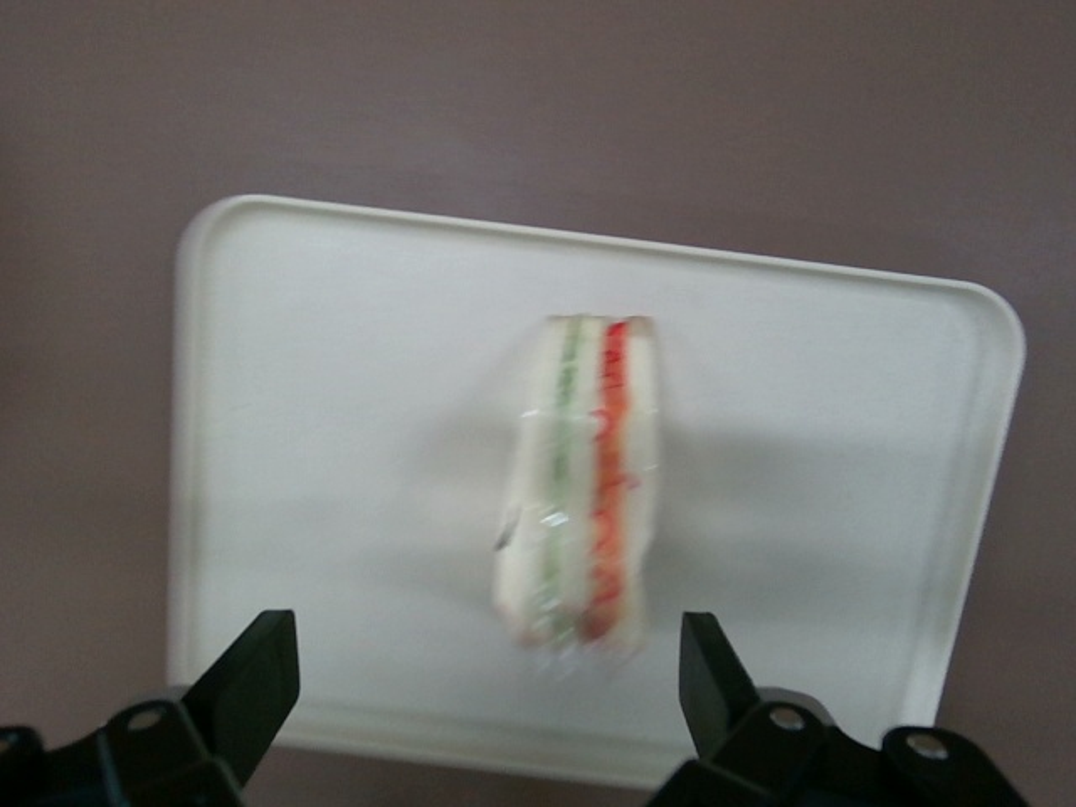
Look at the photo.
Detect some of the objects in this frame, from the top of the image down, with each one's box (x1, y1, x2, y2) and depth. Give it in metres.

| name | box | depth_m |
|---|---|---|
| white plastic tray | [170, 197, 1024, 787] | 0.306 |
| wrapped sandwich | [494, 316, 657, 656] | 0.260 |

